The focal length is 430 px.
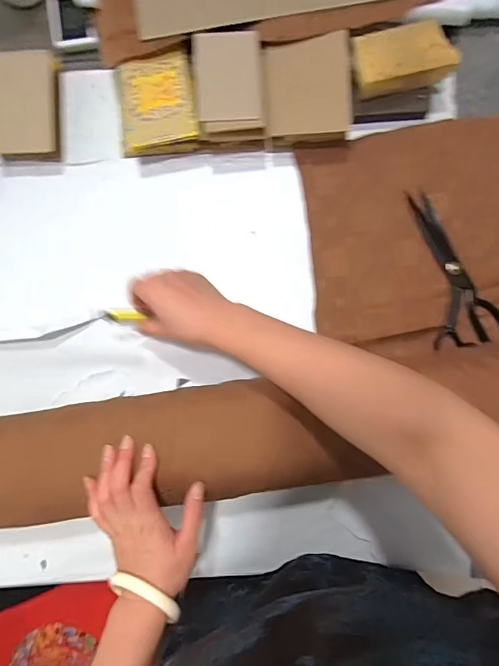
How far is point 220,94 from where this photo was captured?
523mm

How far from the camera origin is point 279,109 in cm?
55.3

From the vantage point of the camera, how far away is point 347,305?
58.3 cm

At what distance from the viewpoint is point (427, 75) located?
1.733 feet

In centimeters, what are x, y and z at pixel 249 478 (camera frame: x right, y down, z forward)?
(0.0, 15.6, 46.2)

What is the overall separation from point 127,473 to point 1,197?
43.6cm

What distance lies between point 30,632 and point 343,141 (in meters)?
1.136

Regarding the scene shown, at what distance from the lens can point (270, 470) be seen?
0.457 metres

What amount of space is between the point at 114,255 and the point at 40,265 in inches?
4.19

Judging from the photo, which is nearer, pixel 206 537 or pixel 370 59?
pixel 370 59

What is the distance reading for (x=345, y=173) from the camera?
1.906 feet

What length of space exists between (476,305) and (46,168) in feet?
2.041

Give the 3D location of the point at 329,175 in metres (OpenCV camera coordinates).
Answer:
(0.108, -0.211, 0.580)

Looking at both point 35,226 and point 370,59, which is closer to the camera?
point 370,59

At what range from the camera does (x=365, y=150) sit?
58.3 centimetres

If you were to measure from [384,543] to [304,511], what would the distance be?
0.113 metres

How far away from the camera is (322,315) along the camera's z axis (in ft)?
1.932

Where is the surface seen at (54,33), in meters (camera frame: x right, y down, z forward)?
(-0.268, -0.413, 0.595)

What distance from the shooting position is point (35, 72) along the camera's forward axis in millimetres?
550

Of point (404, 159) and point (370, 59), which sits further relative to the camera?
point (404, 159)

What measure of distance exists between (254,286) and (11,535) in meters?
0.489
